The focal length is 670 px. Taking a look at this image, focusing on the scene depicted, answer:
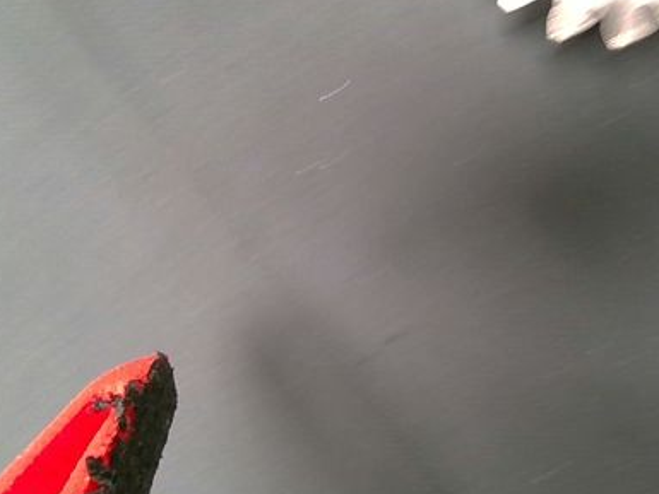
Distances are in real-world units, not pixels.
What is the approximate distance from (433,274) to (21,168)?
0.286 feet

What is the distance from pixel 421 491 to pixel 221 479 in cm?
4.2

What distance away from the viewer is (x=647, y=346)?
118 mm

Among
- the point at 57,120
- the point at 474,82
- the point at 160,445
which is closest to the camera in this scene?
the point at 160,445

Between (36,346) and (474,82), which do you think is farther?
(36,346)

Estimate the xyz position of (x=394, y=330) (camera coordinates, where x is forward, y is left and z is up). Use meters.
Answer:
(0.129, -0.013, -0.016)

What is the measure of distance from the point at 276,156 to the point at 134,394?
5.8cm

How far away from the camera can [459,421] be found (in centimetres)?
12.9

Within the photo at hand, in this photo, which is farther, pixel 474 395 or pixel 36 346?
pixel 36 346

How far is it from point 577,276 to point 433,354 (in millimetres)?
31

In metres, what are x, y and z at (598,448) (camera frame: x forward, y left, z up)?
(0.123, -0.051, -0.039)

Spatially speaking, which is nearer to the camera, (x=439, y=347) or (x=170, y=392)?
(x=170, y=392)

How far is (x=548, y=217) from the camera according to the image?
0.12 meters

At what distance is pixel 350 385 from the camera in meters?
0.13

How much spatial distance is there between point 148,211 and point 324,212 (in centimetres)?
3.6

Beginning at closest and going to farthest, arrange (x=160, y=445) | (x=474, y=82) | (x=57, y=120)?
(x=160, y=445) < (x=474, y=82) < (x=57, y=120)

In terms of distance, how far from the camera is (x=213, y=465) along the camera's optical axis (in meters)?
0.14

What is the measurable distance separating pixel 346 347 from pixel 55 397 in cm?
6.6

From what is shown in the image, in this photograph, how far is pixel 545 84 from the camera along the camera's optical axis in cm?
11.4

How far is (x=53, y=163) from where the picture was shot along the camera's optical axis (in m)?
0.14

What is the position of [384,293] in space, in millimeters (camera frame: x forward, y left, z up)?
(128, -11, -9)

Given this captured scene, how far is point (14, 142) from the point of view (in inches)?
5.54

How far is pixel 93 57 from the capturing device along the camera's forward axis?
13.3cm
